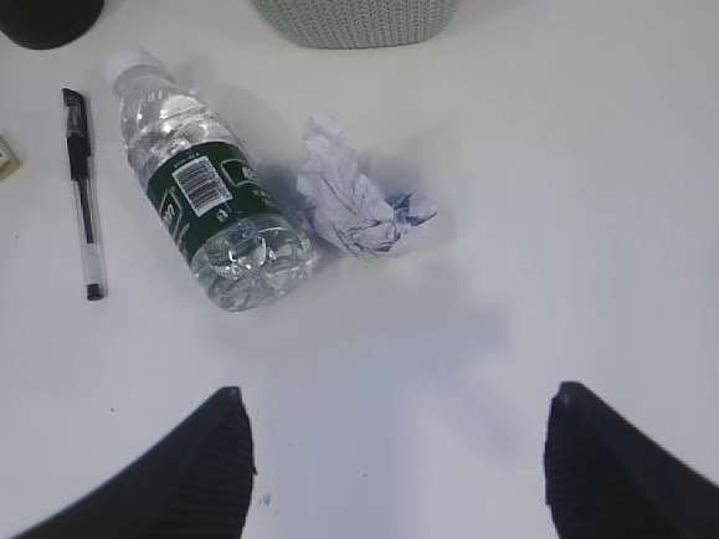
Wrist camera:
### What is the depth gap between the gripper fingertips and the crumpled waste paper at (359,198), along the approach direction only (cm)?
approx. 20.2 centimetres

### Hey, is the hand aimed at the crumpled waste paper at (359,198) to within about 1 centimetre? Reply YES or NO.
NO

